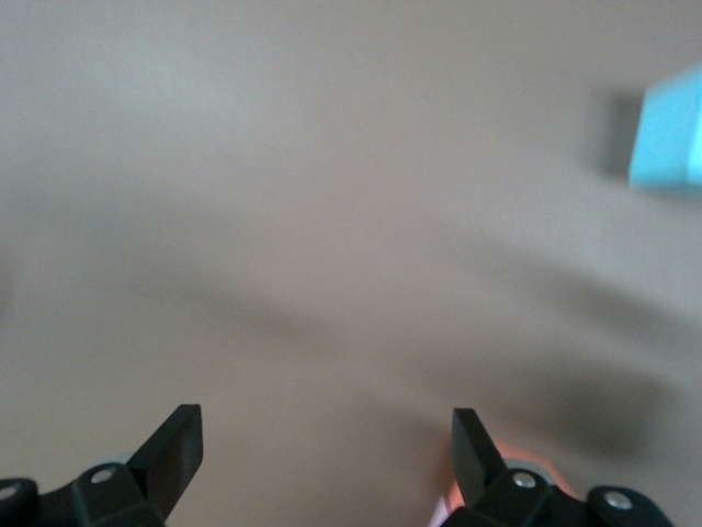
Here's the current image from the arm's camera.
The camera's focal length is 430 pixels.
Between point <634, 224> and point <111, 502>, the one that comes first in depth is point <111, 502>.
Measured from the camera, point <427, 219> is 0.31 meters away.
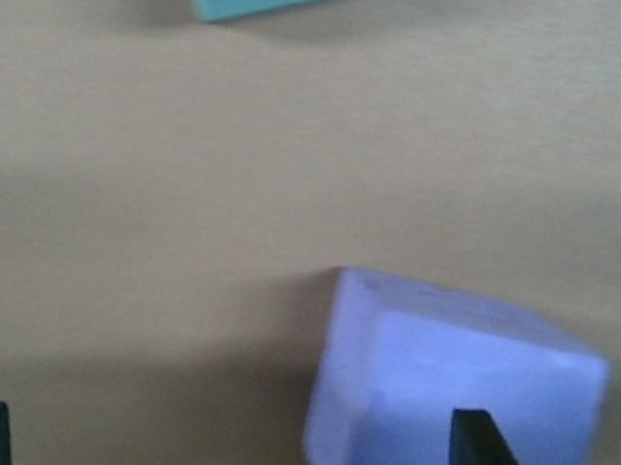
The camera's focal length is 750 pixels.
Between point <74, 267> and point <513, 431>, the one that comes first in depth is point <513, 431>.
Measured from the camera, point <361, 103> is 0.23 meters away.
